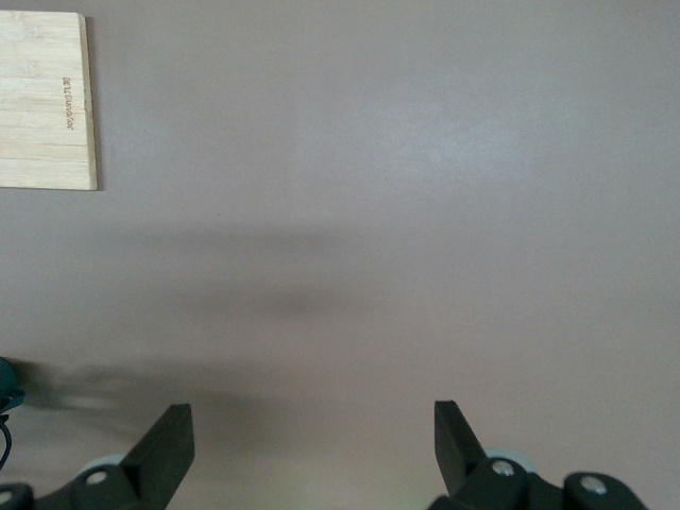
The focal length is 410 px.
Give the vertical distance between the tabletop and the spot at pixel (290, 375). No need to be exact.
It's 0 centimeters up.
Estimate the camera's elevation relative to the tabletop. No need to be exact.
It's 59 centimeters up.
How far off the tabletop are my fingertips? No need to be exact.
The drop is 45 centimeters.
